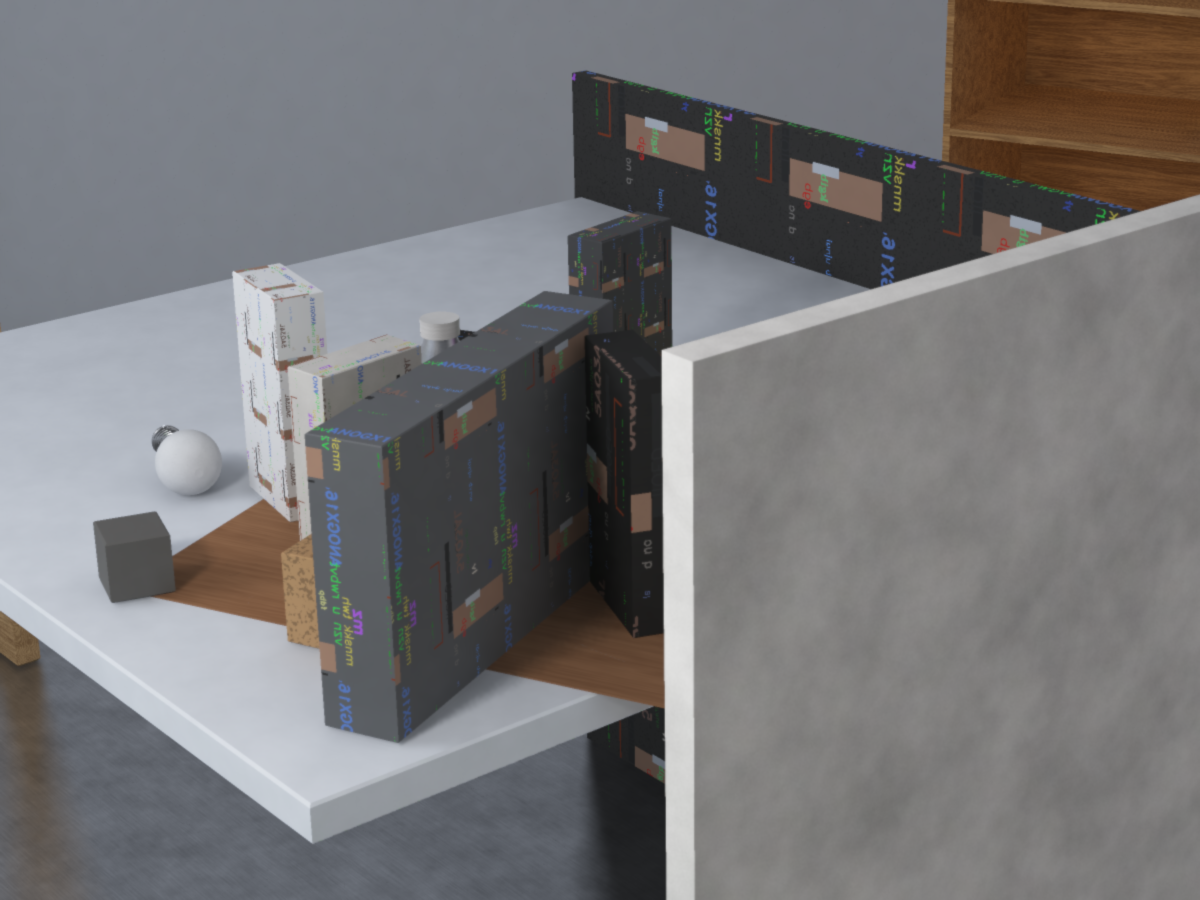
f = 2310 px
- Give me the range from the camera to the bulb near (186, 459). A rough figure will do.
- 1.8 m
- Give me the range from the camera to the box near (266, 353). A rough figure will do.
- 1.8 m
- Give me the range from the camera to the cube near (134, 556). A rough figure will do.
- 1.6 m
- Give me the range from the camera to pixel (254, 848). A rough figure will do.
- 2.7 m
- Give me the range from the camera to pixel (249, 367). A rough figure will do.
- 1.8 m
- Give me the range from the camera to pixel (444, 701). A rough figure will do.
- 1.5 m
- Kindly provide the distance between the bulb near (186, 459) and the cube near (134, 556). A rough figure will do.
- 0.2 m
